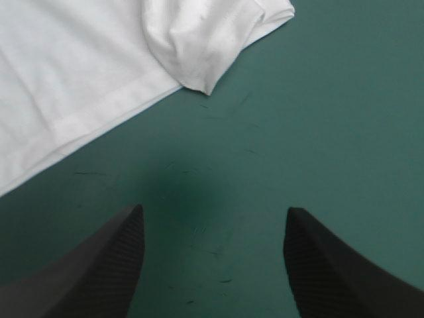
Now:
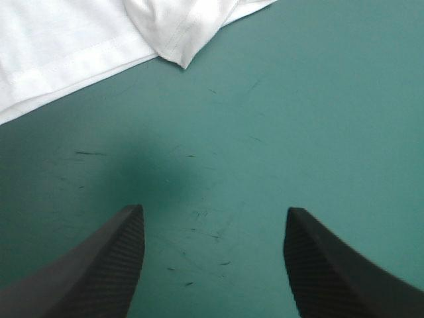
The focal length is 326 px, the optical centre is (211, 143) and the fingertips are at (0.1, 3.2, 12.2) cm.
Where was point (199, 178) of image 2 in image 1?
[199, 195]
